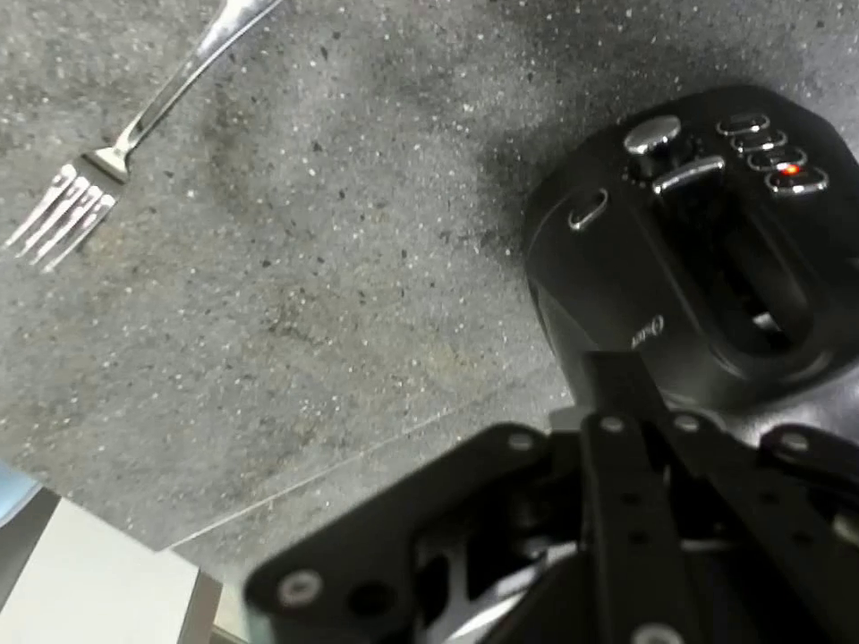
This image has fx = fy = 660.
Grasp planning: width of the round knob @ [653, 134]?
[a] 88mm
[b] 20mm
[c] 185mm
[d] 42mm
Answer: b
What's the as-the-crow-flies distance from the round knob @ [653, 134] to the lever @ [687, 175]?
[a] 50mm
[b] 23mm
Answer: b
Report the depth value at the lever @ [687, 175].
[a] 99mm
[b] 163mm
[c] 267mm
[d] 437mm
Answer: c
